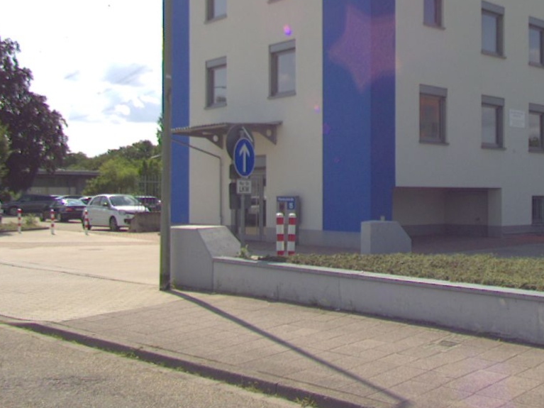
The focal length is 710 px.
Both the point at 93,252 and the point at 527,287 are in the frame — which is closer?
the point at 527,287

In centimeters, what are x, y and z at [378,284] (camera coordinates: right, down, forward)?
(124, 90, 806)

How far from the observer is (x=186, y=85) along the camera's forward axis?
26670 mm

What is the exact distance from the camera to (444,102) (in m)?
21.3

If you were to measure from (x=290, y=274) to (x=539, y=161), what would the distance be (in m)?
18.0

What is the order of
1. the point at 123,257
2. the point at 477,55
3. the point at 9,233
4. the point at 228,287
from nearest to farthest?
the point at 228,287, the point at 123,257, the point at 477,55, the point at 9,233

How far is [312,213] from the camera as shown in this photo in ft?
69.2

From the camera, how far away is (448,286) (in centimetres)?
727

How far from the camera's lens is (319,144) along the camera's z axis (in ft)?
68.2

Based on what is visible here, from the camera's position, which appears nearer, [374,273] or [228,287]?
[374,273]

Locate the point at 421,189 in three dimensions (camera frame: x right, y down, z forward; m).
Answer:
(5.31, -0.48, 24.54)

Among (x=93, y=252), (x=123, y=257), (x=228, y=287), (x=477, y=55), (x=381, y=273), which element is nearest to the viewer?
(x=381, y=273)

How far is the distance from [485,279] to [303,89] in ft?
48.3

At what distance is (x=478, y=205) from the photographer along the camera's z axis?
2417 centimetres

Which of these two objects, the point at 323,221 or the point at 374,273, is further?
the point at 323,221

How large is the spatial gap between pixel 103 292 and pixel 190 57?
16933 millimetres

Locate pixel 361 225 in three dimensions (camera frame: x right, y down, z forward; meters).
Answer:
(2.51, 0.57, 19.44)

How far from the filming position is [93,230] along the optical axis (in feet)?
96.7

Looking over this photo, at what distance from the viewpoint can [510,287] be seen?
675 cm

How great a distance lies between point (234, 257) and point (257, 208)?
56.5 ft

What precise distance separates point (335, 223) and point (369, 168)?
202 cm

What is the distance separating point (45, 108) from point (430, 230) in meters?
45.8

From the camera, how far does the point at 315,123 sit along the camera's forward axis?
20.9 m
